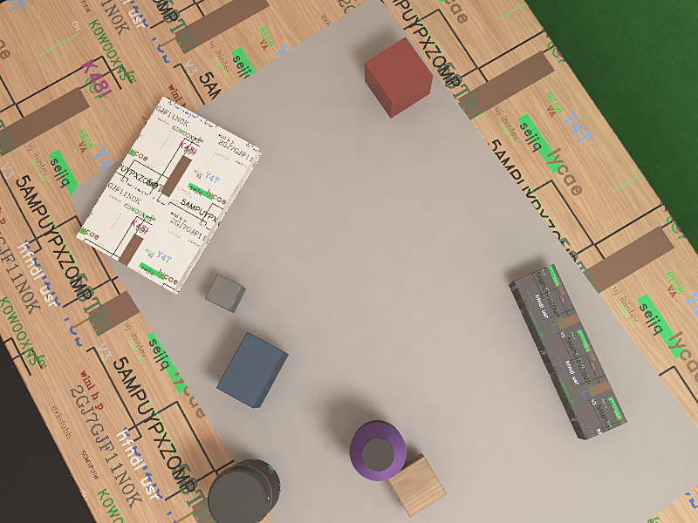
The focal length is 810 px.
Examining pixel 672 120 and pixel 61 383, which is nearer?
pixel 61 383

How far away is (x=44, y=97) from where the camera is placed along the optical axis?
3.180 feet

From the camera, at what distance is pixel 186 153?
3.052 feet

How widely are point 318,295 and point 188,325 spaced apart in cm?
15.1

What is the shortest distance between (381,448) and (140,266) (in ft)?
1.152

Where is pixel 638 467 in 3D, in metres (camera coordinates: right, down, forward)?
(0.314, 0.224, 0.879)

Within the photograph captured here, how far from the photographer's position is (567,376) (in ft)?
2.828

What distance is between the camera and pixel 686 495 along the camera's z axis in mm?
873

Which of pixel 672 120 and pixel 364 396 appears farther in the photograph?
pixel 672 120

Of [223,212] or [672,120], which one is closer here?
[223,212]

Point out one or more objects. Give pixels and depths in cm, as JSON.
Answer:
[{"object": "box", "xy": [252, 370], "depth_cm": 85.2}]

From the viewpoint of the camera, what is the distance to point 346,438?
2.930ft

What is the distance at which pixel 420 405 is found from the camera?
896 mm

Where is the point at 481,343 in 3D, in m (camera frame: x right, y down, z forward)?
(0.148, 0.092, 0.906)

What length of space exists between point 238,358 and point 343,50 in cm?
38.8

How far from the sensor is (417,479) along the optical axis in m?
0.840

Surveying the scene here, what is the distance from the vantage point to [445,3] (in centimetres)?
97.4

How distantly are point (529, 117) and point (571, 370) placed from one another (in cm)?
29.8
